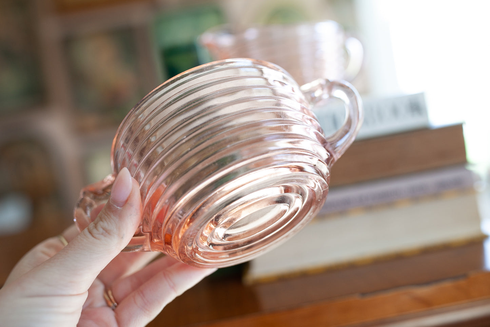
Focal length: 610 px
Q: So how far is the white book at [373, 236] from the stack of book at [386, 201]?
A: 2.8 cm
